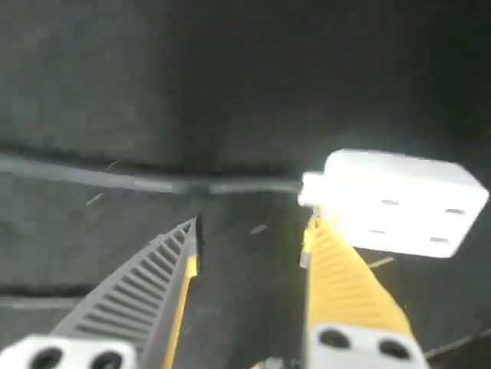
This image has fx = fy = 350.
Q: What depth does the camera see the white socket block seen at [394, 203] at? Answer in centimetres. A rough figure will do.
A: 12 cm.
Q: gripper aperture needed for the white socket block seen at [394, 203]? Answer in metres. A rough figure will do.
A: 0.04 m.
